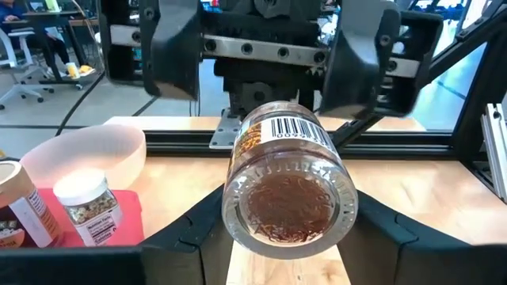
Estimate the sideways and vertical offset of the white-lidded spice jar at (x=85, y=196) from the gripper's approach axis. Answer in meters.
left by 0.171 / down by 0.072

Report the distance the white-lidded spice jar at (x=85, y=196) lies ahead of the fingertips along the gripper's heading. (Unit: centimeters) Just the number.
11.1

